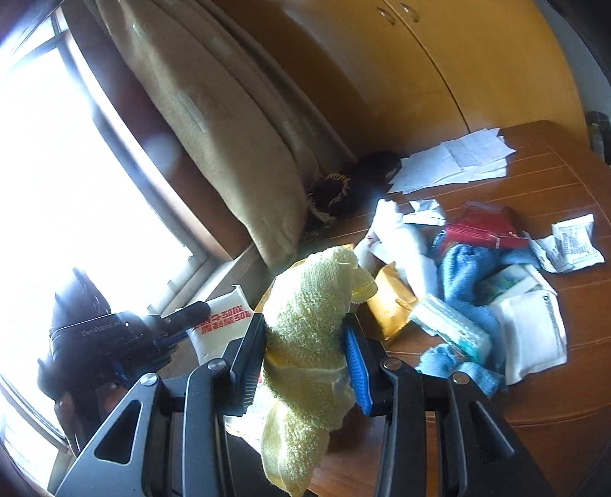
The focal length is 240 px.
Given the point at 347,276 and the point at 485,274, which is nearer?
the point at 347,276

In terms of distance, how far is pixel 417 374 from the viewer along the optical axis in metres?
0.066

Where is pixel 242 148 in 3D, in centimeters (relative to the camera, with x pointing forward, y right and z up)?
(45.1, -13.2, 23.3)

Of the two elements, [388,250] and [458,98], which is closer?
[388,250]

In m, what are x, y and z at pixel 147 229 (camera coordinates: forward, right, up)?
(0.508, -0.406, 0.071)

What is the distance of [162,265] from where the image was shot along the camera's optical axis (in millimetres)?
523

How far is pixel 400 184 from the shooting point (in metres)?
0.526

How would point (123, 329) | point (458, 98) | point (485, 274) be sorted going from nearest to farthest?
point (123, 329), point (485, 274), point (458, 98)

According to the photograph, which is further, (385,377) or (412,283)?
(412,283)

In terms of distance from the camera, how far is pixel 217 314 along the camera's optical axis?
0.185m

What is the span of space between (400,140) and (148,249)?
30.70 inches

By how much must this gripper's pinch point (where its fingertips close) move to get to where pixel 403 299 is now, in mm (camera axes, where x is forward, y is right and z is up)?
(92, 100, -6)

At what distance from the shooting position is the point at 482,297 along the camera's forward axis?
7.25 inches

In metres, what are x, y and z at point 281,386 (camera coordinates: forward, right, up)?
(0.094, -0.010, -0.058)

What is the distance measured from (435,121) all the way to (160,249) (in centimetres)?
83.0

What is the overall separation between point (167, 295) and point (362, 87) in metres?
0.779

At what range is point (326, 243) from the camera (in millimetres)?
528

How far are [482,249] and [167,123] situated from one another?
2.046 feet

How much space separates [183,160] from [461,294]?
1.802 ft

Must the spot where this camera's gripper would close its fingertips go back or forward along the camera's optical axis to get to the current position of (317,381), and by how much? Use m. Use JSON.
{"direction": "back", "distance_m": 0.037}

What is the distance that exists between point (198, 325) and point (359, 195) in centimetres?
50.6

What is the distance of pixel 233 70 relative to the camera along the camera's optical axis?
450 millimetres

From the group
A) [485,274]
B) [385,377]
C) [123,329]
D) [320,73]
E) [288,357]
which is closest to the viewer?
[385,377]

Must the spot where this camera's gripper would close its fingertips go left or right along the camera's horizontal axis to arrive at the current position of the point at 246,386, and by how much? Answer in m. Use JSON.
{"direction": "left", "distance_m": 0.021}

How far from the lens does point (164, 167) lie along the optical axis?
1.374 ft

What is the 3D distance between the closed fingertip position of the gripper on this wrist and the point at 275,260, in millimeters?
388

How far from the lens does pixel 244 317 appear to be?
0.597ft
